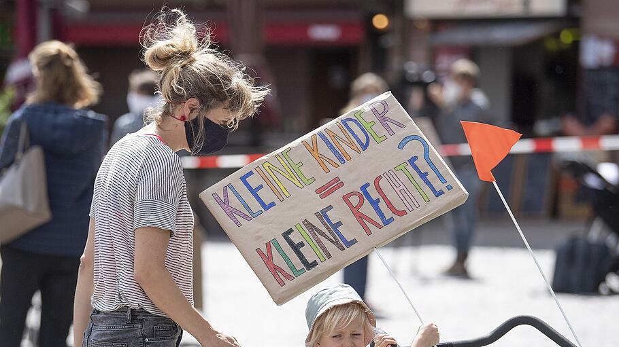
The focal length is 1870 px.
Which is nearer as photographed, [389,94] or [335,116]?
[389,94]

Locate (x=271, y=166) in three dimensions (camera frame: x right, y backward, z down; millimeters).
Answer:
(-119, -5887, -21)

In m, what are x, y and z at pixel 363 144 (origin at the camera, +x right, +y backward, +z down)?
(0.17, -6.02, -0.09)

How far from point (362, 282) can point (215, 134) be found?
25.3ft

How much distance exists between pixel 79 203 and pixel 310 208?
338 centimetres

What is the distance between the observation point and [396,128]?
19.8 ft

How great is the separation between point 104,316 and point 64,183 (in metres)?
3.78

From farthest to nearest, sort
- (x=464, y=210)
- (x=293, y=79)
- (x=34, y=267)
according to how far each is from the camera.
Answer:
(x=293, y=79) → (x=464, y=210) → (x=34, y=267)

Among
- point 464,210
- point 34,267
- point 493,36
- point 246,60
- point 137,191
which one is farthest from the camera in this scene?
point 493,36

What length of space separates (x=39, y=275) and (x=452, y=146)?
34.0 ft

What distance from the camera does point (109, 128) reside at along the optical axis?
112ft

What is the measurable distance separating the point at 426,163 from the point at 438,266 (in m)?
13.1

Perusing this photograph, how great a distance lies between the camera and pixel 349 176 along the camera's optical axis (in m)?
5.93

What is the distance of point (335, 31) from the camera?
31016 millimetres

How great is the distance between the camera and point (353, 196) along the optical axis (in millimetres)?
5883

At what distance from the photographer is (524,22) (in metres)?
29.6

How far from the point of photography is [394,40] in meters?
30.8

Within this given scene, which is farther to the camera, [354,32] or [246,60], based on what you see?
[354,32]

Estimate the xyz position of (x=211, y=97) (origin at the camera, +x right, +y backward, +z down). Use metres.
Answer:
(-0.28, -5.32, -0.22)

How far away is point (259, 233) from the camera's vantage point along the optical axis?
5.71 meters

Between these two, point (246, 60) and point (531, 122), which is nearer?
point (246, 60)

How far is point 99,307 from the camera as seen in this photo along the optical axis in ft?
17.6

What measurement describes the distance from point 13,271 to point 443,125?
11.0 metres
